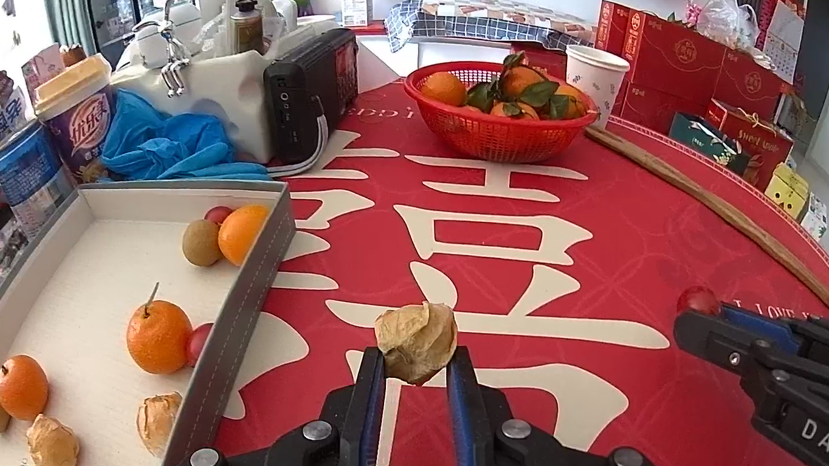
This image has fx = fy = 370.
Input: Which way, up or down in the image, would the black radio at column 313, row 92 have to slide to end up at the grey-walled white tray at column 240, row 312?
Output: down
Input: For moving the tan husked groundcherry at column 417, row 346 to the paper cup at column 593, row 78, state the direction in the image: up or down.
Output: up
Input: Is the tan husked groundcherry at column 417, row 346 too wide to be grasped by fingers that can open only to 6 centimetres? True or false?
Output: false
